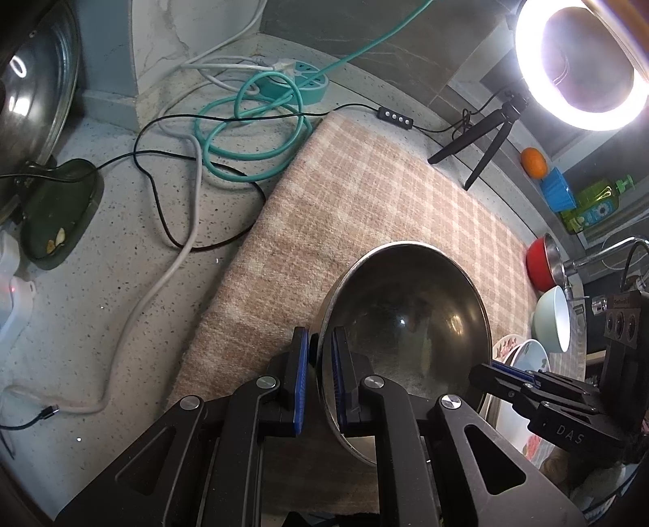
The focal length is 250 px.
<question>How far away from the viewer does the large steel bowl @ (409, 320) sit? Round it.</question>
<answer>18 cm</answer>
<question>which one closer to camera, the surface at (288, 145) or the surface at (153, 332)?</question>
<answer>The surface at (153, 332)</answer>
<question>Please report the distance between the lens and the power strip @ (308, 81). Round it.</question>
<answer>28 cm</answer>
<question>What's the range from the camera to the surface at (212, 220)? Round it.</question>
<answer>22 cm</answer>
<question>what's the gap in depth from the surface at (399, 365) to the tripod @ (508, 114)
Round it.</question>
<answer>7 cm</answer>
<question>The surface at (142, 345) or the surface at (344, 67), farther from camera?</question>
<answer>The surface at (344, 67)</answer>
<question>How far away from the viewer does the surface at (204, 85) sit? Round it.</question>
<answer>27 cm</answer>
